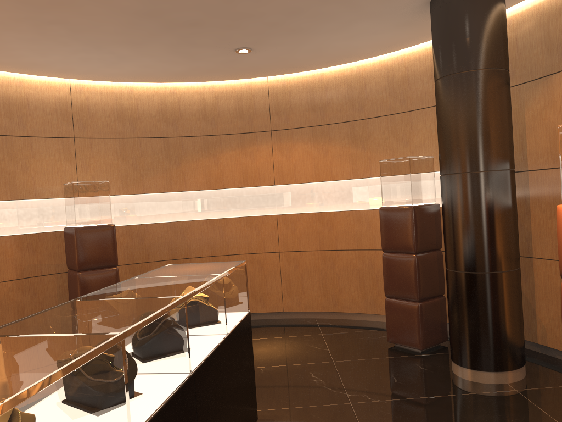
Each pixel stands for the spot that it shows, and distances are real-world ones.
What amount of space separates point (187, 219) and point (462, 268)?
382 cm

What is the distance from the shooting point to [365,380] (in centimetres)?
432

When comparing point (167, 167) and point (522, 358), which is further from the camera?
point (167, 167)

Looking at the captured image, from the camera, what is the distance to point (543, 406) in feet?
11.8

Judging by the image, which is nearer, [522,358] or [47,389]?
[47,389]

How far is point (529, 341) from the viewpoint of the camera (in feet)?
15.7

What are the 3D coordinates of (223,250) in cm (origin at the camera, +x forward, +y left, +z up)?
(674, 79, -54)

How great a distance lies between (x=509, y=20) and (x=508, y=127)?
1367 millimetres

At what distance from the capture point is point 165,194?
21.7 feet

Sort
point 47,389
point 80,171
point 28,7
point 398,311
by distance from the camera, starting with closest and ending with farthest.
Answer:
point 47,389 < point 28,7 < point 398,311 < point 80,171

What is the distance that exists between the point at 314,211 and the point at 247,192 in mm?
968

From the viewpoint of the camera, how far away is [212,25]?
14.9 ft

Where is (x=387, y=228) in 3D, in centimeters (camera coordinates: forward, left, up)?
(514, -113, -18)

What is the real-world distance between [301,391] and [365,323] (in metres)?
2.25

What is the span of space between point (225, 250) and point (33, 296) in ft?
7.96

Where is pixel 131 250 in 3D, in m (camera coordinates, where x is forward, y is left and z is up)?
(6.45, 1.98, -0.53)

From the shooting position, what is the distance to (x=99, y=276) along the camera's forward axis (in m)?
5.43

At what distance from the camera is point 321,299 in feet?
21.5

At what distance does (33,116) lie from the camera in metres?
5.83

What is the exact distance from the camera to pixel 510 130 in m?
4.08

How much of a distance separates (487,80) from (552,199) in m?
1.31

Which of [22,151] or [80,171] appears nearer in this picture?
[22,151]

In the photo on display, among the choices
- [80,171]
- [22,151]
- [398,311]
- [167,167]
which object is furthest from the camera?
[167,167]
